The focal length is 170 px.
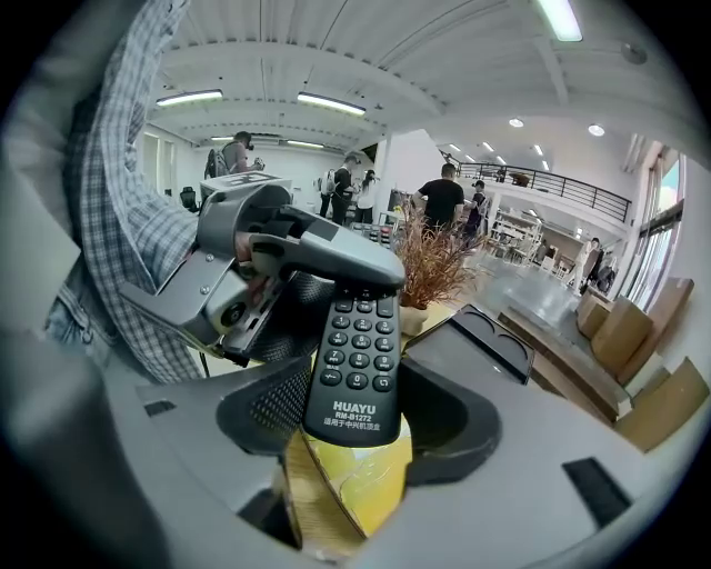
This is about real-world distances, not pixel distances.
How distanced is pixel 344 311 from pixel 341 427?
0.223ft

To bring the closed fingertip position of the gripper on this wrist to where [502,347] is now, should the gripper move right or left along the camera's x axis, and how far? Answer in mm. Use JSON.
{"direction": "right", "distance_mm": 307}

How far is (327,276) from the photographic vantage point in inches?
4.88

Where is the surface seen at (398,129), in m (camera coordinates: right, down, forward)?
(0.946, -3.359, 2.944)

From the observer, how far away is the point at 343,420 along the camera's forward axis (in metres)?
0.07

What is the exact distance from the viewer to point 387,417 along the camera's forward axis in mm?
71

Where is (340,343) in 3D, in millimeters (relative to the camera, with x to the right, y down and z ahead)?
(-9, 38, 98)

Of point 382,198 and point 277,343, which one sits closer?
point 277,343

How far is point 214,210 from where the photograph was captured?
85mm

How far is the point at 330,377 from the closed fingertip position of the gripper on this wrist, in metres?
0.03

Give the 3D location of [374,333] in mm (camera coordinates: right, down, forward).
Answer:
(12, 33, 103)

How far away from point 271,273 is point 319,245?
49 mm

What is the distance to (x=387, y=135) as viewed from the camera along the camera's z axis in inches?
130.08

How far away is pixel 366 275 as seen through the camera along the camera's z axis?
118 mm

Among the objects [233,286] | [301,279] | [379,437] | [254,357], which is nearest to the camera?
[379,437]

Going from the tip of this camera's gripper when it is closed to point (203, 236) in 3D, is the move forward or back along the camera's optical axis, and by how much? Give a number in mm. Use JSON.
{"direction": "back", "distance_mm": 21}

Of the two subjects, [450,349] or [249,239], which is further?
[450,349]

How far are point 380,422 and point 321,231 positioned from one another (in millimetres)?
122

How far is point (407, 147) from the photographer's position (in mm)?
3455

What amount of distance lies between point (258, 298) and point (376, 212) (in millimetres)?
4137

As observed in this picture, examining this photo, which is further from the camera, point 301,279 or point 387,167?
point 387,167

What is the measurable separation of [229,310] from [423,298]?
0.32 metres

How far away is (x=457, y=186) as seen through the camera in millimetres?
1740

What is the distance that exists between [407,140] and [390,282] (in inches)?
193.81

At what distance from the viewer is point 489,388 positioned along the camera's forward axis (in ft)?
0.68

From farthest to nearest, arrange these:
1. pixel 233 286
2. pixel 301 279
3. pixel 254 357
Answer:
pixel 301 279
pixel 254 357
pixel 233 286

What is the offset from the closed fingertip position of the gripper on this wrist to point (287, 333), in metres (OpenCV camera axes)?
(-0.047, -0.011, 0.018)
